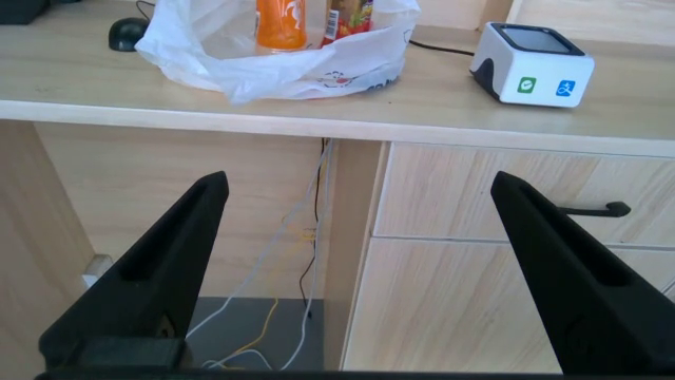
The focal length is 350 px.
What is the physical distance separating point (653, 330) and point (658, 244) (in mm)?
533

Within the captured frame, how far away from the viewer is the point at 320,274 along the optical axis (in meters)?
1.154

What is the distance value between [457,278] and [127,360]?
1.571ft

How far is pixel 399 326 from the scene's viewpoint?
0.549m

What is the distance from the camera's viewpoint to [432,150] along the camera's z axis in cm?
35.1

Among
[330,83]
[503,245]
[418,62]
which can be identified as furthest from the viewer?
[418,62]

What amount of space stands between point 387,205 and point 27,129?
2.973 ft

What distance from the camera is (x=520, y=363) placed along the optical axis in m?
0.640

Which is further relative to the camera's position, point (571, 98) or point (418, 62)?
point (418, 62)

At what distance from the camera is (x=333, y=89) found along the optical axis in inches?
13.88

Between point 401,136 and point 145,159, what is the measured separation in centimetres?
79.6

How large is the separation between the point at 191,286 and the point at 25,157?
990 mm

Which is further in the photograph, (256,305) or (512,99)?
(256,305)

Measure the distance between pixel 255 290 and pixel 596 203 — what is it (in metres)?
1.057

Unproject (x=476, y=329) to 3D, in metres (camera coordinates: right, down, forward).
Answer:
(0.231, 0.214, 0.565)

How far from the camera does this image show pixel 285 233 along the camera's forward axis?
3.404ft

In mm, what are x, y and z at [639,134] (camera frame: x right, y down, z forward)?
(321, -69, 360)

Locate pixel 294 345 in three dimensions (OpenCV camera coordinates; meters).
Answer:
(-0.135, 0.477, 1.125)

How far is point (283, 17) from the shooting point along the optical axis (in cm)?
42.1

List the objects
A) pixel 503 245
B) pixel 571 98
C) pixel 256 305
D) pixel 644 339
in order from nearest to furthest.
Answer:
pixel 644 339 < pixel 571 98 < pixel 503 245 < pixel 256 305

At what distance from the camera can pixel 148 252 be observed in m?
0.088

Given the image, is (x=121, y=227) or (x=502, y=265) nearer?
(x=502, y=265)

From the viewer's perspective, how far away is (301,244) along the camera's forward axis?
106.1cm
